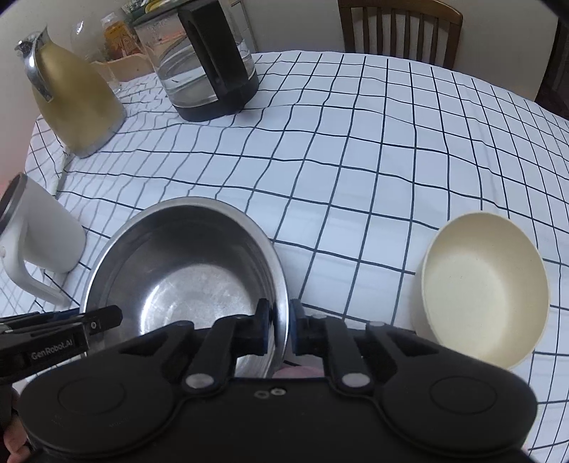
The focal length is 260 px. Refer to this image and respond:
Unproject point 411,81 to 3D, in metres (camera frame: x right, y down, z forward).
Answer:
(0.199, -0.243, 0.308)

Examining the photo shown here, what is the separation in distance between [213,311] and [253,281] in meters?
0.042

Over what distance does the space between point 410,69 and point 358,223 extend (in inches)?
12.41

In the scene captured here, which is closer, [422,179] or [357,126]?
[422,179]

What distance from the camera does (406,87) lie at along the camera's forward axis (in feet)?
0.991

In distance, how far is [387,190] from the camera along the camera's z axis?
0.237m

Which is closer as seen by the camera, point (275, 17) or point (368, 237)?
point (368, 237)

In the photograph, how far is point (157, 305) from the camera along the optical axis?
0.203 metres

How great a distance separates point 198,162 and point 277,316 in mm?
237

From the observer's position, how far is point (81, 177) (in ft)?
1.221

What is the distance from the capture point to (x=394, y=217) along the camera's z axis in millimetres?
224

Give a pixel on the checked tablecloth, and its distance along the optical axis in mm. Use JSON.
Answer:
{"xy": [356, 160], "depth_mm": 259}

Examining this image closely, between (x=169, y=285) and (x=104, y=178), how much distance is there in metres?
0.270

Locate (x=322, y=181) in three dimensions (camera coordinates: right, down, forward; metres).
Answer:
(0.042, -0.061, 0.256)

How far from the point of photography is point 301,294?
0.697 ft

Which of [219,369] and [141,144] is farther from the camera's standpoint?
[141,144]

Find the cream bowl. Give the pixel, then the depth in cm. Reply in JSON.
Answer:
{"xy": [484, 289], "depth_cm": 17.7}

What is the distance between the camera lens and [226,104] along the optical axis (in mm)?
321

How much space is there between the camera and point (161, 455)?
32mm
